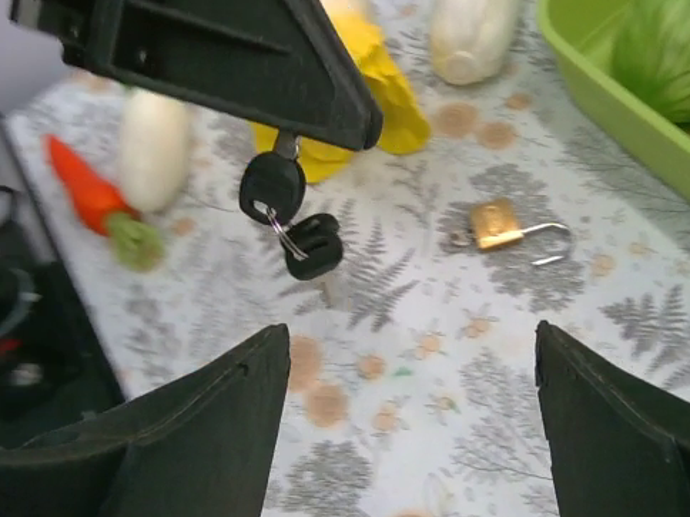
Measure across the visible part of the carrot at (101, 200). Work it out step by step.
True span ≈ 3.9 cm
Opposite edges: (81, 220), (115, 187)
Span in the image = √((115 − 81)² + (220 − 187)²) = 47 px
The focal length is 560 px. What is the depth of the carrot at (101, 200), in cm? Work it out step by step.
Distance from the camera = focal length × true span ÷ span in the image = 560 × 3.9 ÷ 47 = 46.5 cm
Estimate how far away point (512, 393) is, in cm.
35.6
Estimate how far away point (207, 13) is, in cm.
16.9
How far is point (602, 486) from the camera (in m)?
0.095
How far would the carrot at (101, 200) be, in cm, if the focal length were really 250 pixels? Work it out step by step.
Distance from the camera = focal length × true span ÷ span in the image = 250 × 3.9 ÷ 47 = 20.7 cm
